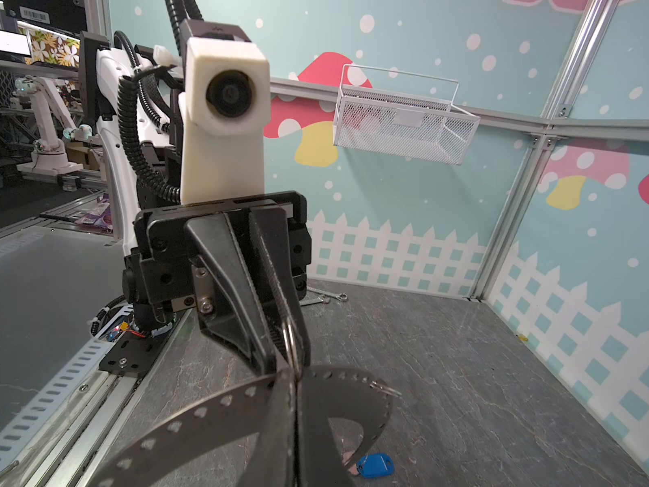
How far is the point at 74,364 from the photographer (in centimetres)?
37.5

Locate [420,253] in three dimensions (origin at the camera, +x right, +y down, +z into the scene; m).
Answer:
(0.261, 0.024, 0.794)

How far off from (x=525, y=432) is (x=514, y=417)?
2.1cm

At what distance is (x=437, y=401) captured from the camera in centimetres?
46.3

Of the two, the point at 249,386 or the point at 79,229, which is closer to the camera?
the point at 249,386

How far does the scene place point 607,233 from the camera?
55.3 centimetres

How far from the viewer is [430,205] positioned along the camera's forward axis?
0.742 meters

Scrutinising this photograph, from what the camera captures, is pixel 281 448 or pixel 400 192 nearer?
pixel 281 448

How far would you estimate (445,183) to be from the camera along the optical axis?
722mm

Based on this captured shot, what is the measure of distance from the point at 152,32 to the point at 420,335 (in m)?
0.847

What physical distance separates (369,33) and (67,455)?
81.6 centimetres

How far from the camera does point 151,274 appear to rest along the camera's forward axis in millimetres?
139

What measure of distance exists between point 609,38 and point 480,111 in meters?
0.239

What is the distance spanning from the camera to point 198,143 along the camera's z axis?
5.43 inches

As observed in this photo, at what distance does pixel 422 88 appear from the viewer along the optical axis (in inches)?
24.81

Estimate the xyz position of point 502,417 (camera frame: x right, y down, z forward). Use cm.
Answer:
(27.1, 25.1, 46.3)

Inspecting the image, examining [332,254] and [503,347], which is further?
[332,254]
